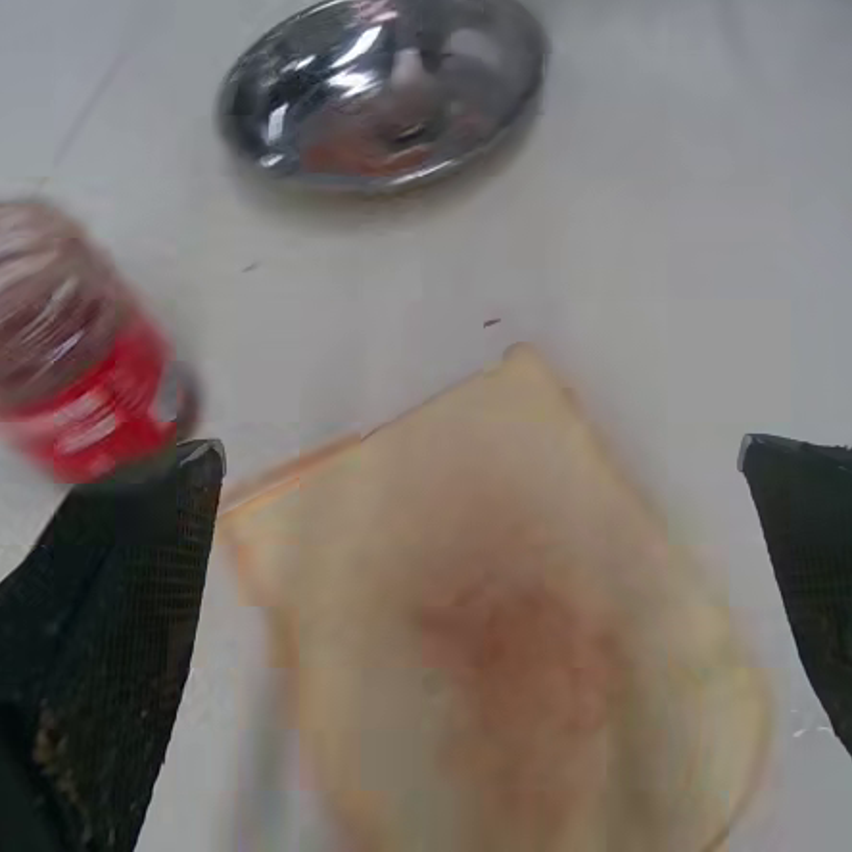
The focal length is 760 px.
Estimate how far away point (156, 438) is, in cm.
23.5
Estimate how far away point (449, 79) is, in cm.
32.8
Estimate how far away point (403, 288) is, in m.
0.271
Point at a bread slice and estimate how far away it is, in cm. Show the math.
Location: (522, 678)
Edge pixels: (309, 766), (687, 557)
Apparent size = sqrt((687 - 309)^2 + (766 - 557)^2) = 432 px
Physical size ≈ 10.5 cm
Distance from the camera = focal length * physical size / apparent size = 760 * 10.5 / 432 = 18.5 cm
